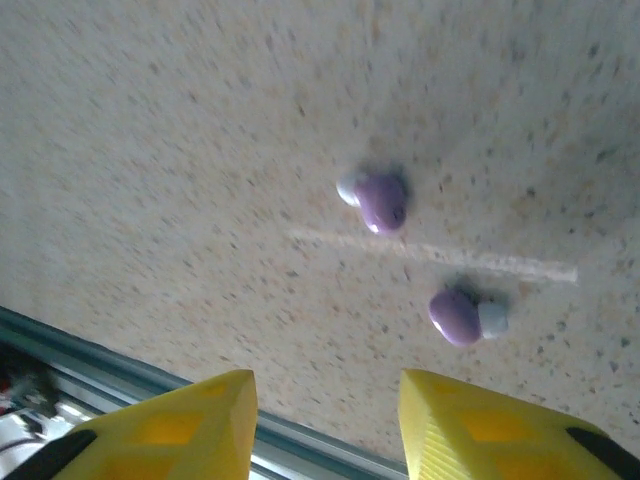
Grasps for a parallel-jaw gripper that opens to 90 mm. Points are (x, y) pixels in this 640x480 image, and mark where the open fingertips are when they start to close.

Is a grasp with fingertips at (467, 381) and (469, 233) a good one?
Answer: Yes

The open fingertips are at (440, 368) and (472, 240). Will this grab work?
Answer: Yes

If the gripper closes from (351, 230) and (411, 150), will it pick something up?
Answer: Yes

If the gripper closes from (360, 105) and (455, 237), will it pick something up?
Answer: No

